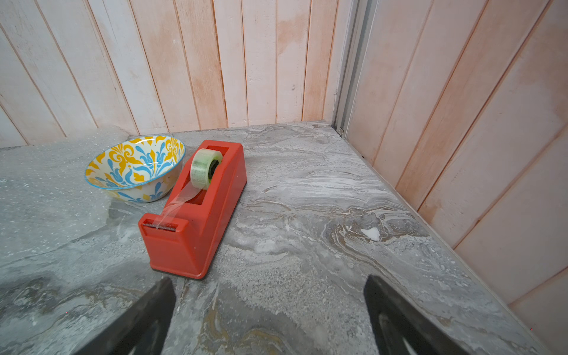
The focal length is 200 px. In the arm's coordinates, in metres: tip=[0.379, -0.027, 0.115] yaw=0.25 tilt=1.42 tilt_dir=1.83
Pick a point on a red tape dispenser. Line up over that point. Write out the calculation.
Red tape dispenser: pixel (196, 221)
Spot straight below the gripper: below the picture
Offset right in the picture ≈ -0.078 m
Offset up in the picture ≈ 0.087 m
Picture right, in the arm's axes = (cos(yaw), sin(yaw)) = (cos(0.25), sin(0.25)) = (0.969, 0.247)
Picture up, in the arm's axes = (-sin(yaw), cos(yaw)) = (-0.247, 0.969)
Move = offset right · picture right + offset up · picture up = -0.078 · (0.969, 0.247) + 0.087 · (-0.247, 0.969) = (-0.097, 0.065) m
Target = tip + move = (0.379, -0.027) + (-0.097, 0.065) = (0.282, 0.038) m
Distance to move = √((-0.097)² + 0.065²) = 0.117 m
Lined up before moving (within 0.02 m)? 0.117 ≥ 0.02, so no
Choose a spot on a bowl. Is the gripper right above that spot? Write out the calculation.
Bowl: pixel (135, 166)
Spot straight below the gripper: below the picture
Offset right in the picture ≈ -0.219 m
Offset up in the picture ≈ 0.210 m
Picture right, in the arm's axes = (cos(yaw), sin(yaw)) = (cos(0.25), sin(0.25)) = (0.969, 0.247)
Picture up, in the arm's axes = (-sin(yaw), cos(yaw)) = (-0.247, 0.969)
Move = offset right · picture right + offset up · picture up = -0.219 · (0.969, 0.247) + 0.210 · (-0.247, 0.969) = (-0.264, 0.149) m
Target = tip + move = (0.379, -0.027) + (-0.264, 0.149) = (0.115, 0.122) m
Distance to move = √((-0.264)² + 0.149²) = 0.303 m
Lined up (within 0.02 m)? 0.303 ≥ 0.02, so no
